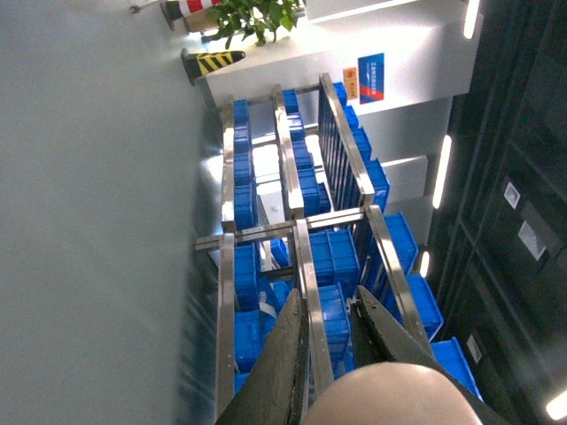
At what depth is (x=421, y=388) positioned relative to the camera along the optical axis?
0.062 meters

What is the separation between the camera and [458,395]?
0.060 m

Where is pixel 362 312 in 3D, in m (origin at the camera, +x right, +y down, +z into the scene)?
(0.017, 0.023, 0.086)

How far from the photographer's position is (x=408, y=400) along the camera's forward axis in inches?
2.41

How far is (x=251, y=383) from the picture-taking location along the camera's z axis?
7.2cm

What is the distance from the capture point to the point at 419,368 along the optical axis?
0.220 ft

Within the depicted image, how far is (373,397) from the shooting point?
0.080 m

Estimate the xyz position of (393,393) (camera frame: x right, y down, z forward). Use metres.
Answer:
(0.019, 0.034, 0.068)

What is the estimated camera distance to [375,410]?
8.1 cm

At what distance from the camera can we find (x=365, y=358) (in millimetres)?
83

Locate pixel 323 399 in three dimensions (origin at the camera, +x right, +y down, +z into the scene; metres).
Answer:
(0.006, 0.035, 0.068)

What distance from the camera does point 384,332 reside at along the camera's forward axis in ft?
0.257
